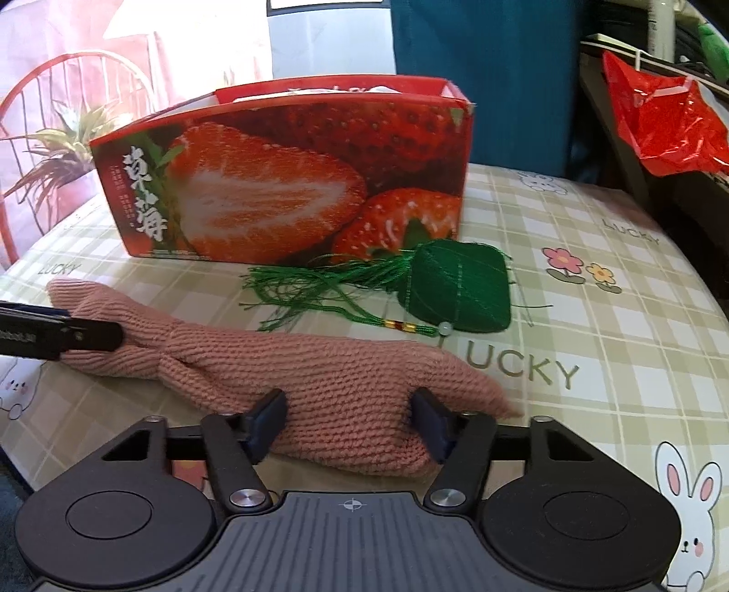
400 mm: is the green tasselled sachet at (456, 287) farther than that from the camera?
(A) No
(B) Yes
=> A
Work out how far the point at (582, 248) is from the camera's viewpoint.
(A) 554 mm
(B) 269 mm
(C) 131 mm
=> B
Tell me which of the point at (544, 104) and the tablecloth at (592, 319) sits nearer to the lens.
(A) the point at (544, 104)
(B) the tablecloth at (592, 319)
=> B
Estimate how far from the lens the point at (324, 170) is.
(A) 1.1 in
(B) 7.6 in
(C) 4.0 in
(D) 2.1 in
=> B
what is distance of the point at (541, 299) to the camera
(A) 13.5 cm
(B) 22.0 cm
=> B
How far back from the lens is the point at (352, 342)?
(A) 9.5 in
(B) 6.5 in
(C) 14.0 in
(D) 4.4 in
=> B
